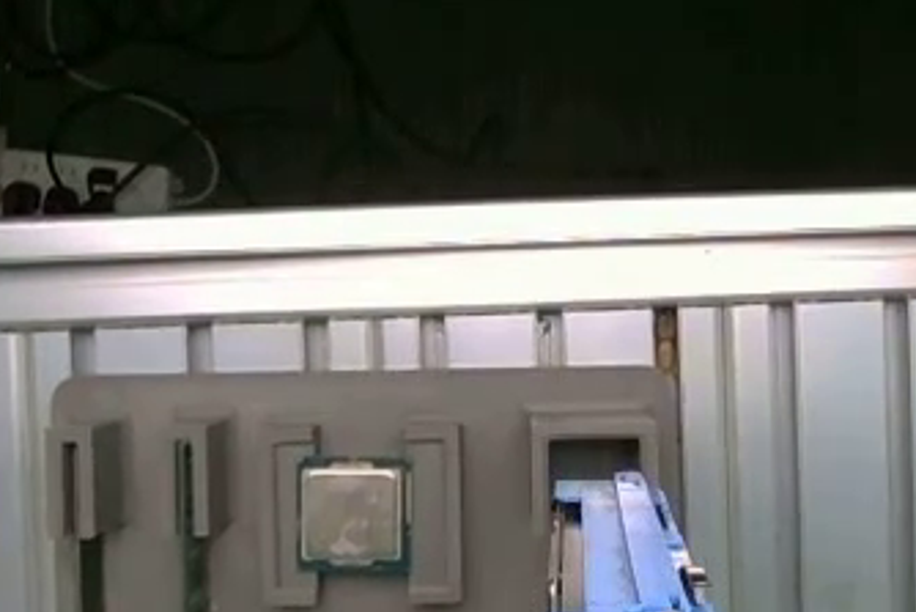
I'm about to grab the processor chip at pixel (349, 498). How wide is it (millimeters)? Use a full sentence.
In reality, the processor chip at pixel (349, 498) is 34 mm wide.

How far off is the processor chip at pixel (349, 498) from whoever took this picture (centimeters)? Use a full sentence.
The processor chip at pixel (349, 498) is at a depth of 35.0 cm.

